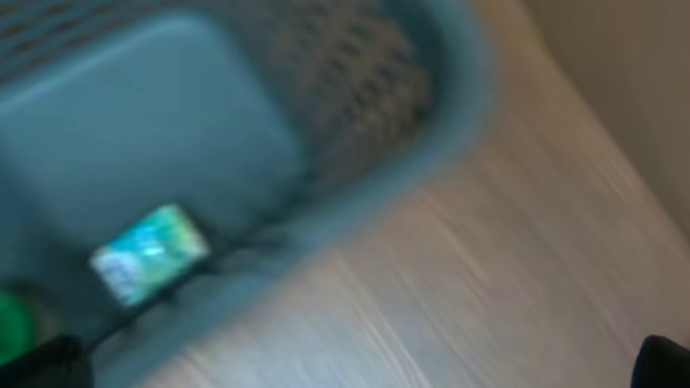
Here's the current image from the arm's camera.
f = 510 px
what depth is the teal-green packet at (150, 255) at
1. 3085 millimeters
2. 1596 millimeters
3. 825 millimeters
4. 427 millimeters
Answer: 4. 427 millimeters
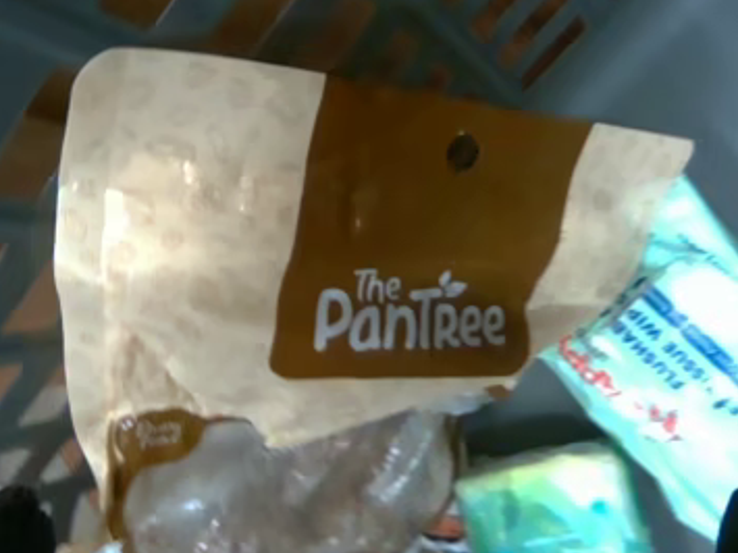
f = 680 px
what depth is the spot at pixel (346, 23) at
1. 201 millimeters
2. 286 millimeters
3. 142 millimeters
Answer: 3. 142 millimeters
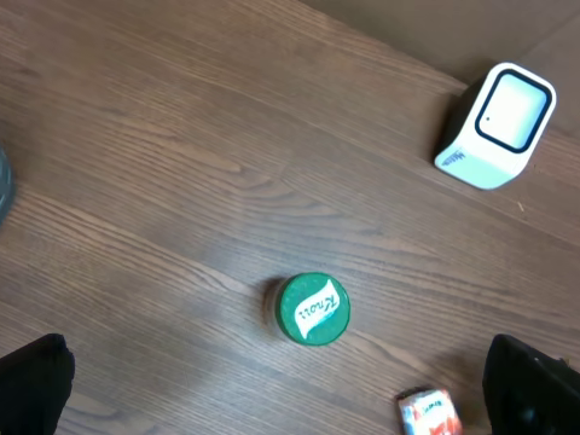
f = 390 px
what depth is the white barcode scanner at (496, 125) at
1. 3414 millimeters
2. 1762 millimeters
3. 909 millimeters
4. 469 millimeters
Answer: 4. 469 millimeters
